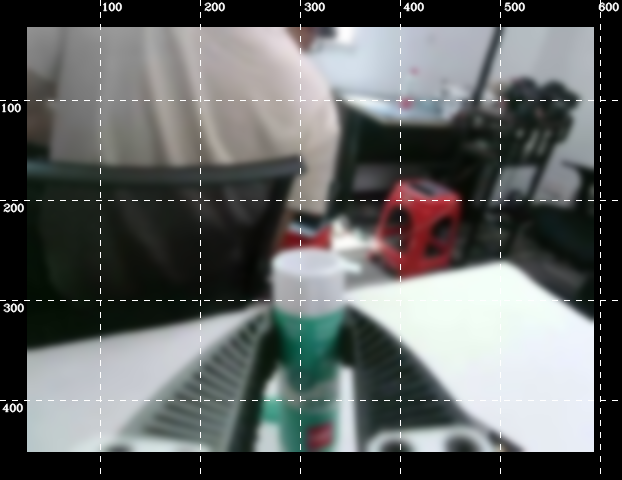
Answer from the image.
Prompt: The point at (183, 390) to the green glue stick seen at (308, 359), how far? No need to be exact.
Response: ~41 mm

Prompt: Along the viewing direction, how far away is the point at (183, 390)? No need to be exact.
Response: ~86 mm

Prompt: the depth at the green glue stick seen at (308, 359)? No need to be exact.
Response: ~117 mm

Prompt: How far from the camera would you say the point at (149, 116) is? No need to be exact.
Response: ~527 mm

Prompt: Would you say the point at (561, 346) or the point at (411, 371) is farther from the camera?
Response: the point at (561, 346)

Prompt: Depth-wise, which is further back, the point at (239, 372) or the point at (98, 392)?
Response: the point at (98, 392)

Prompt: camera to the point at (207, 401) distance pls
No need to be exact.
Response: ~84 mm

